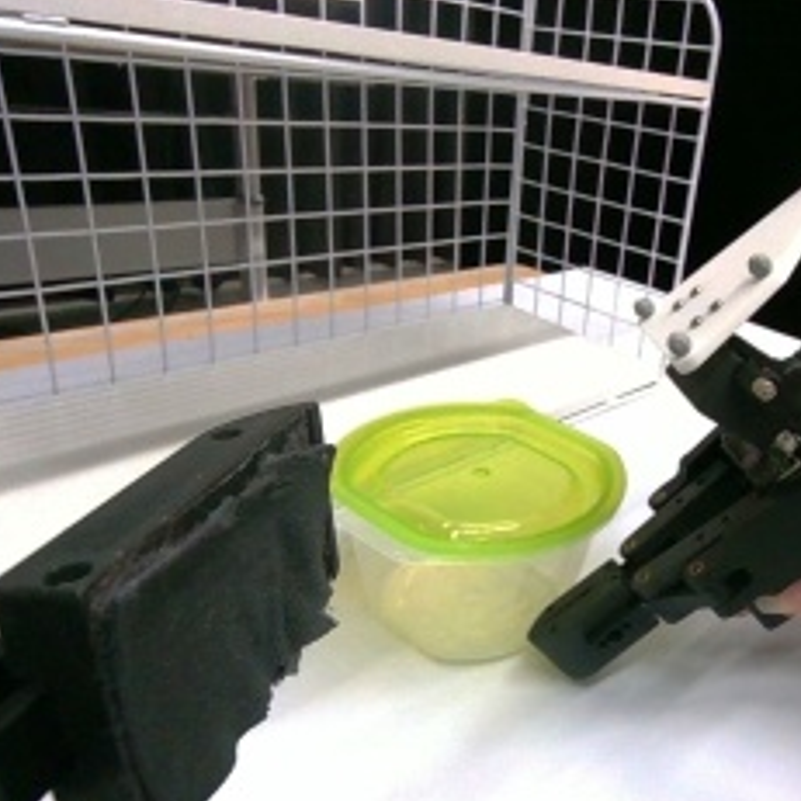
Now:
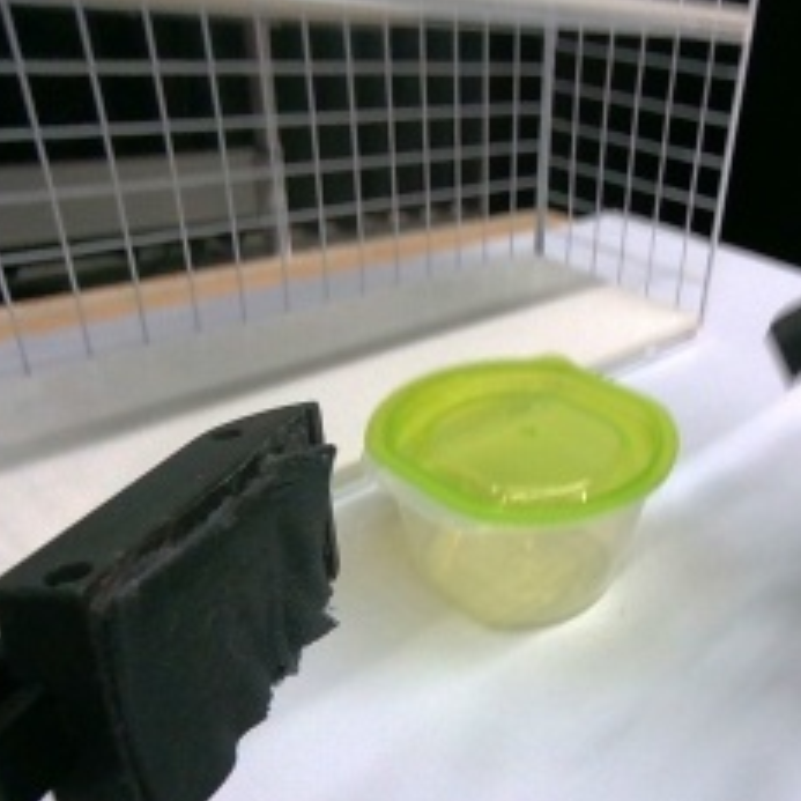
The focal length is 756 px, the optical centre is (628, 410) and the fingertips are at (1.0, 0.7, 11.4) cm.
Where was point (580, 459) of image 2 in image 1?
[531, 498]
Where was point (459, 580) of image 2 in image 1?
[410, 615]
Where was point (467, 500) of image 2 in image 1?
[422, 536]
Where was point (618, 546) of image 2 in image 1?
[565, 583]
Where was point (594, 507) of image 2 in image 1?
[543, 543]
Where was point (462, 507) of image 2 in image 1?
[417, 543]
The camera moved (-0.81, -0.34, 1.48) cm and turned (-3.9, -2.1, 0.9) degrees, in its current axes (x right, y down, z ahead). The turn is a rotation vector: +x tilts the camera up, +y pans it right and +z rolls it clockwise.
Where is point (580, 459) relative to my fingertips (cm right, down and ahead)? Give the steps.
Match in image 1: (531, 498)
Lens distortion: small
Without the rotation = (531, 498) rotated by (3.9, 2.1, -0.9) degrees = (560, 447)
Disparity in x = 560 - 580 = -20 px
Pixels from centre = 560 - 628 = -68 px
Depth = (focal length · move right - pixels from centre · move ahead) / disparity = (756 · (-0.81) - (-68) · 1.48) / (-20) = (-612.36 - (-100.64)) / (-20) = -511.72 / (-20) = 25.6 cm
Right of the camera = (x - centre x) · depth / focal length = (580 - 628) · 25.6 / 756 = -1.6 cm
Down from the camera = (y - centre y) · depth / focal length = (459 - 410) · 25.6 / 756 = 1.7 cm
From the fingertips = (right, down, depth) - fingertips = (-1.6, 1.7, 25.6) - (1.0, 0.7, 11.4) = (-2.6, 1.0, 14.2) cm
Between the fingers? no
